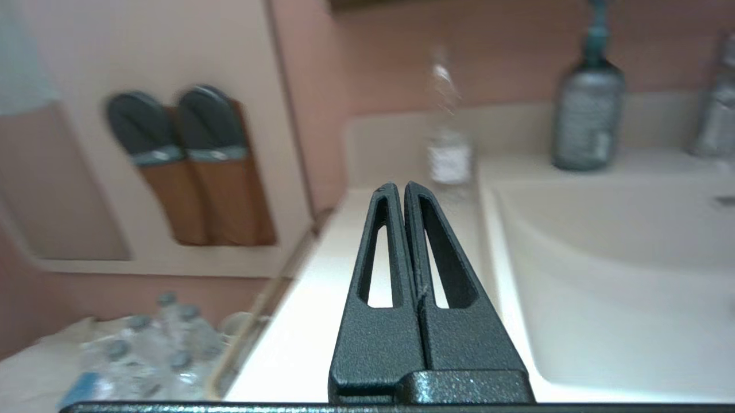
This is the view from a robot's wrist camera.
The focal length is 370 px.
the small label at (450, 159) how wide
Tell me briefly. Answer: Around 6.1 cm across.
